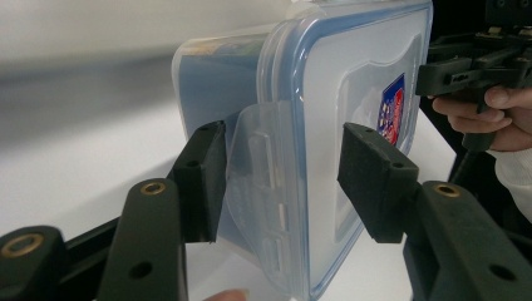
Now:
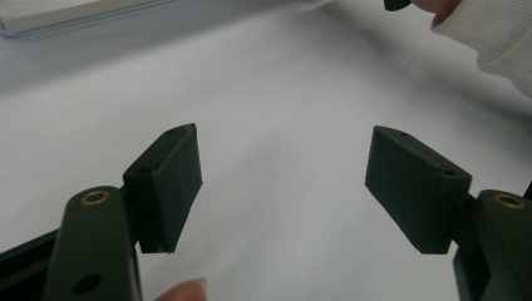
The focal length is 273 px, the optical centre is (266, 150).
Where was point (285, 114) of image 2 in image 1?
hidden
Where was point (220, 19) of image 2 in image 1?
[168, 92]
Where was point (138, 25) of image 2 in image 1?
[62, 90]
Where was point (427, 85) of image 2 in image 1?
hidden
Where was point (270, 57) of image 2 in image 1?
hidden
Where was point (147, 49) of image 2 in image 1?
[71, 129]
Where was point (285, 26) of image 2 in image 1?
hidden
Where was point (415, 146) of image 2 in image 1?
on the gripper
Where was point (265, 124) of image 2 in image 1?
hidden
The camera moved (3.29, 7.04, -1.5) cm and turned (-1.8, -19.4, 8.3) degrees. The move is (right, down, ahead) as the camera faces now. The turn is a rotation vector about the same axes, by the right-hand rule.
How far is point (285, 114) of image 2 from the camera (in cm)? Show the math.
Same point in image 1: hidden, so can't triangulate
Depth by eye ~ 20.4 cm
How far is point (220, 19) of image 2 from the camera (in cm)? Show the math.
Same point in image 1: (168, 92)
Lens distortion: small
Without the rotation = (168, 92) rotated by (1.8, 19.4, -8.3) degrees = (256, 94)
Parallax in y = 94 - 19 = 75 px
Pixels from centre = 94 - 150 = -56 px
Depth = (focal length * move down - pixels from centre * move ahead) / parallax = (273 * 7.04 - (-56) * (-1.5)) / 75 = (1921.92 - 84) / 75 = 1837.92 / 75 = 24.5 cm
